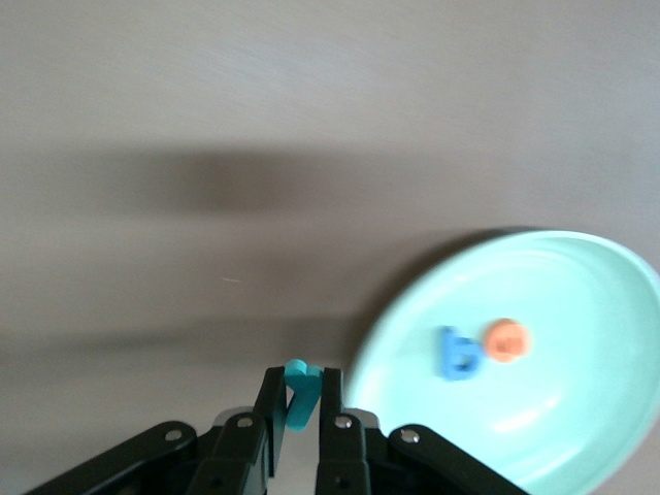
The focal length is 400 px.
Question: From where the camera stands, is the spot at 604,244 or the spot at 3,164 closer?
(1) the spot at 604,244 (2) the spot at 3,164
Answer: 2

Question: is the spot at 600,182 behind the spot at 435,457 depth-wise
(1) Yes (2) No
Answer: 1

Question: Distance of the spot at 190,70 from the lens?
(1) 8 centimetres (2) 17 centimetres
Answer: 2

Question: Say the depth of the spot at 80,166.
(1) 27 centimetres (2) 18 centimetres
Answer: 2

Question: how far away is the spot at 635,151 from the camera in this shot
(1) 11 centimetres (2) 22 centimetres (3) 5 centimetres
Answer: 2

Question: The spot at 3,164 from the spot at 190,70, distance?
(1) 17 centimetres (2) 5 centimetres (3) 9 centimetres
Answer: 3

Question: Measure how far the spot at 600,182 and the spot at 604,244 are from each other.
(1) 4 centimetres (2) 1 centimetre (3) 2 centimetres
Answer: 1

